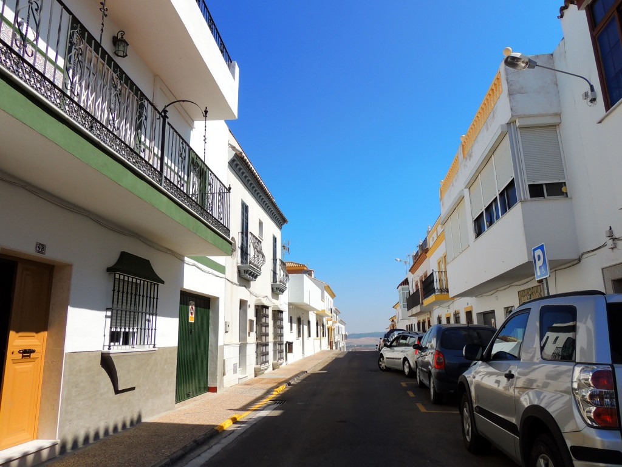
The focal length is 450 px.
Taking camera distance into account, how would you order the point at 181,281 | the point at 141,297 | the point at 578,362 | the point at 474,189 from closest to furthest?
the point at 578,362
the point at 141,297
the point at 181,281
the point at 474,189

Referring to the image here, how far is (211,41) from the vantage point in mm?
9477

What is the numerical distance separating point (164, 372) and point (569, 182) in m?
9.47

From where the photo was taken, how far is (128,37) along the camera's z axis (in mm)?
8164

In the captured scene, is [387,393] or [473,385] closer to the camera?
[473,385]

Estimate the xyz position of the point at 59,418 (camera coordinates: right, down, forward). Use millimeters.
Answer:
(-3379, 2482, 5980)

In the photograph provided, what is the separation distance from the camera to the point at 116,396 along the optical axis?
7.32 metres

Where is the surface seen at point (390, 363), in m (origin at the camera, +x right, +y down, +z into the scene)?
(3.16, 5.17, 17.78)

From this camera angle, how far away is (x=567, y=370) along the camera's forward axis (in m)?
3.32

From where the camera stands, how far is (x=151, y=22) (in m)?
7.82

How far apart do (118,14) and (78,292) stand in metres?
4.77

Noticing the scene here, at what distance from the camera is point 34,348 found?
605 cm

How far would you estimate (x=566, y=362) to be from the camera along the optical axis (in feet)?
11.2

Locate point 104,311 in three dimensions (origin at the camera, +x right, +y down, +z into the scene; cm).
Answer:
(-333, 125, 720)

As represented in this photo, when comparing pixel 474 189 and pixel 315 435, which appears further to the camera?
pixel 474 189

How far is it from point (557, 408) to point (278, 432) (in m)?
5.13

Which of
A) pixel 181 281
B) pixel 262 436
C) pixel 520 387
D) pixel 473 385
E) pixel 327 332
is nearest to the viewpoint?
pixel 520 387

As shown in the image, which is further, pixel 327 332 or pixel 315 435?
pixel 327 332

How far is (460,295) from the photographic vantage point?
57.8 feet

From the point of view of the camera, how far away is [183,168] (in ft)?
29.2

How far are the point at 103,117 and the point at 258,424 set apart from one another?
19.4 feet

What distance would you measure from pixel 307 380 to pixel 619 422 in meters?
13.5

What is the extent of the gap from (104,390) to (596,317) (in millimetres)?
6802
